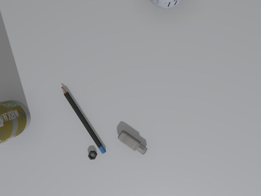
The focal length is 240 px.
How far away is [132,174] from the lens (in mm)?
414

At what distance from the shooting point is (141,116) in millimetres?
404

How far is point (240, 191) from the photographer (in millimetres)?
410

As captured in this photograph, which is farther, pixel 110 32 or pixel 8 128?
pixel 110 32

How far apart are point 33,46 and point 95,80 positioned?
115mm

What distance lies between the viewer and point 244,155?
0.40 meters

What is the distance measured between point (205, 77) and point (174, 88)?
0.05 m

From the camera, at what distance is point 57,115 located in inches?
16.12

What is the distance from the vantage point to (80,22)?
15.49 inches

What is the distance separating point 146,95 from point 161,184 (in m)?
0.15

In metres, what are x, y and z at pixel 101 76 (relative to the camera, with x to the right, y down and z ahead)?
(-0.048, -0.036, 0.400)

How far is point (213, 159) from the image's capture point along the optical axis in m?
0.41

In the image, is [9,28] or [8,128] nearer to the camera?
[8,128]

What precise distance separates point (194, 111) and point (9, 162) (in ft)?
1.06

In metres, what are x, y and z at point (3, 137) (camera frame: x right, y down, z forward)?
(-0.174, 0.054, 0.333)

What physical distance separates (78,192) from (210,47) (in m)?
0.33

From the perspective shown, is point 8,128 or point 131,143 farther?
point 131,143

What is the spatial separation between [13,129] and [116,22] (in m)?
0.23

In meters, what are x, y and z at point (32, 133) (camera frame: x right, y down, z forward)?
(-0.167, 0.060, 0.414)

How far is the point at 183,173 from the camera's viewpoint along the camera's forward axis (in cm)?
41.1

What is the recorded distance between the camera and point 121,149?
1.348ft
